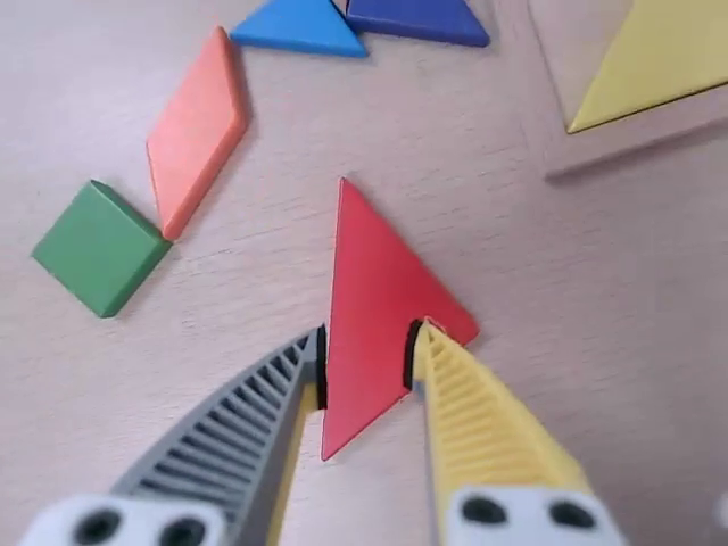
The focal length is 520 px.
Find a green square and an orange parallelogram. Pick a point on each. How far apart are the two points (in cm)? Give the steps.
Green square: at (100, 247), depth ≈ 17.9 cm
Orange parallelogram: at (195, 125), depth ≈ 17.7 cm
Offset in the image plane ≈ 5.3 cm
Depth offset = 17.9 - 17.7 = 0.2 cm
Straight-line distance = √(offset in the image plane² + depth offset²) = √(5.3² + 0.2²) = 5.3 cm
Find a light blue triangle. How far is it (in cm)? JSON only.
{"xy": [299, 29], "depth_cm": 17.5}
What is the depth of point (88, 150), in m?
0.189
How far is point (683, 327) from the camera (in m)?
0.166
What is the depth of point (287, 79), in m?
0.181
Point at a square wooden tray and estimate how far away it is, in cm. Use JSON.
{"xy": [593, 154], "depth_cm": 16.2}
